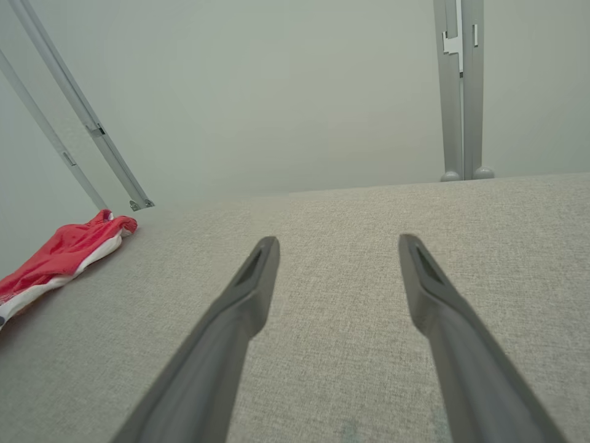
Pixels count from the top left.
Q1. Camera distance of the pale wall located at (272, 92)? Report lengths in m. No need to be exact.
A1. That's 0.69 m.

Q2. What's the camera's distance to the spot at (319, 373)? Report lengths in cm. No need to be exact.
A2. About 19 cm from the camera.

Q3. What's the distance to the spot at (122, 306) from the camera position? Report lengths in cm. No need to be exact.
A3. The depth is 32 cm.

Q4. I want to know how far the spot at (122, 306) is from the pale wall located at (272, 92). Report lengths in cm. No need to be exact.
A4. The distance is about 54 cm.

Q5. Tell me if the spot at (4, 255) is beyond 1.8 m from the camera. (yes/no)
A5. no

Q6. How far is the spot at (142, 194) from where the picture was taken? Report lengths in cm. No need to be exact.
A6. Depth: 110 cm.

